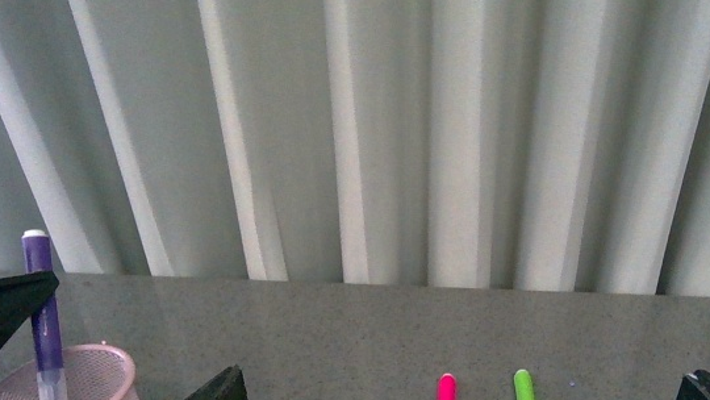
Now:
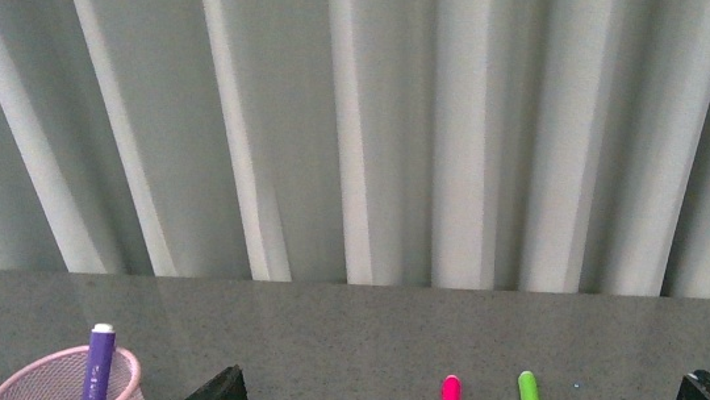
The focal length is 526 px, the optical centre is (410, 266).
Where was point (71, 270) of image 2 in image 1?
[67, 270]
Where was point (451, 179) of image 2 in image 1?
[447, 178]
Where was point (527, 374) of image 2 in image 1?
[523, 372]
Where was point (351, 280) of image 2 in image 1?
[348, 279]
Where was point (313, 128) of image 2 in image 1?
[309, 128]
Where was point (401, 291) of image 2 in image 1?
[398, 290]
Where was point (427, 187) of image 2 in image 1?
[423, 186]
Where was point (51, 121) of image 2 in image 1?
[48, 122]
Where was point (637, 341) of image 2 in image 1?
[632, 339]
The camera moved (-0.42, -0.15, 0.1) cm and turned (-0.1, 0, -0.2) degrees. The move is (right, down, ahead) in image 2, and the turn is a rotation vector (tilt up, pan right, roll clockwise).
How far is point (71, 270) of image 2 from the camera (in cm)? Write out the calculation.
Same point in image 1: (67, 270)
Lens distortion: small
With the camera's turn undone = (67, 270) rotated by (0.1, 0, 0.2) degrees = (67, 268)
Shift in x = 67 - 71 = -4 px, too small to triangulate
Depth by eye ≈ 68.2 cm
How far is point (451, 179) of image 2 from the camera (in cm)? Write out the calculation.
Same point in image 1: (447, 178)
Lens distortion: small
With the camera's turn undone = (447, 178) rotated by (0.1, 0, 0.2) degrees = (447, 177)
Shift in x = 447 - 451 = -4 px, too small to triangulate
Depth by eye ≈ 58.3 cm
